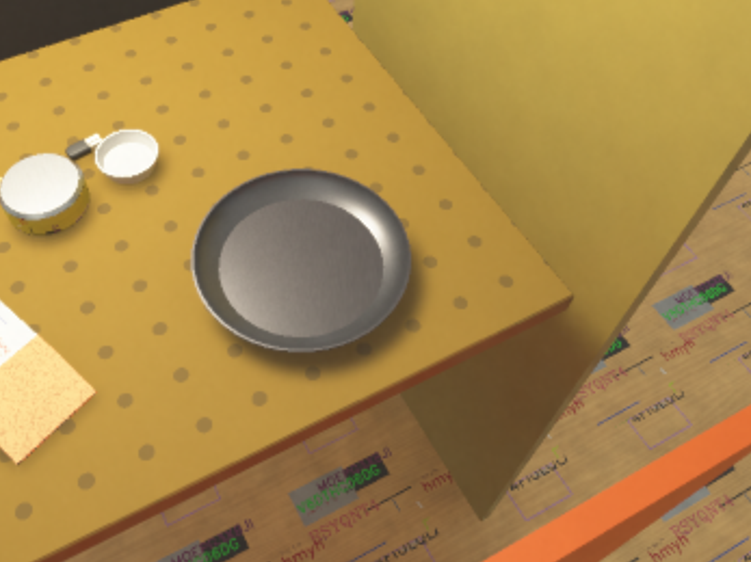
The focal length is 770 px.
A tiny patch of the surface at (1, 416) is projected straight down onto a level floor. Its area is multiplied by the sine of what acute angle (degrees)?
78°.
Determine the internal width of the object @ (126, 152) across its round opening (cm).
6.3 centimetres.
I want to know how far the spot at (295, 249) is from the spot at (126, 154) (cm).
22.2 centimetres.
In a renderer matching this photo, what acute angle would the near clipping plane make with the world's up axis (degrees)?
58°.
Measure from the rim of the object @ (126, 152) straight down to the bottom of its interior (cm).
1.5 centimetres.
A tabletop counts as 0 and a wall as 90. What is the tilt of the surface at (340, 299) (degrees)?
0°.
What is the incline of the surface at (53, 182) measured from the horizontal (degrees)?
0°.
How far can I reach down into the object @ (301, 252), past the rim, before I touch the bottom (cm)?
2.0 centimetres.
